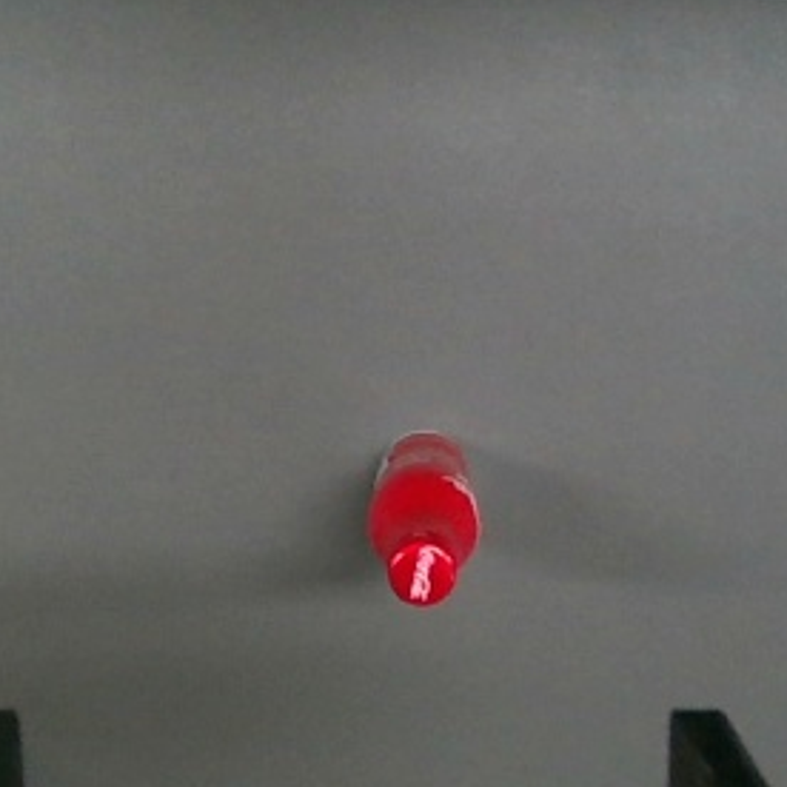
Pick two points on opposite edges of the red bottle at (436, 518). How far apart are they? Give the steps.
Physical span ≈ 5.0 cm
Edge pixels: (369, 518), (480, 518)
Apparent span = 480 - 369 = 111 px
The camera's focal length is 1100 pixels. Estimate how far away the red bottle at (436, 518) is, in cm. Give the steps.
Depth = focal length · physical span / apparent span = 1100 · 5.0 / 111 = 49.5 cm
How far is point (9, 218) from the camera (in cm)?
60.9
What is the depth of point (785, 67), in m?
0.597
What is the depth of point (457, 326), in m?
0.613
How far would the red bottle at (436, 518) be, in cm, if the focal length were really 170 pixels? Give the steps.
Depth = focal length · physical span / apparent span = 170 · 5.0 / 111 = 7.7 cm
